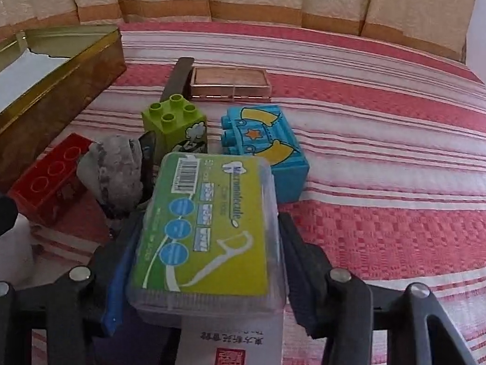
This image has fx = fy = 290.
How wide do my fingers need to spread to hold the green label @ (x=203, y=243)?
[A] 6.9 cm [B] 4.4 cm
B
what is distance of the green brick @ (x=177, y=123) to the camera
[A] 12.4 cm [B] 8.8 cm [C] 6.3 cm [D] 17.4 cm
D
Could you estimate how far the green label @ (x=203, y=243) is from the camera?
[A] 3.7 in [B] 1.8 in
A
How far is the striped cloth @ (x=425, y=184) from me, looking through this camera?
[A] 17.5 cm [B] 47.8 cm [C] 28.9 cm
A
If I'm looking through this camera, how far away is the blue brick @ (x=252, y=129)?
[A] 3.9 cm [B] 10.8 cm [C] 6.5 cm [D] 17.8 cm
D
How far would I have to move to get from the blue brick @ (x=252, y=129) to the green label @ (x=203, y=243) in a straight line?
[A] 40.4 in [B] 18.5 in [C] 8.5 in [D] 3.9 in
D
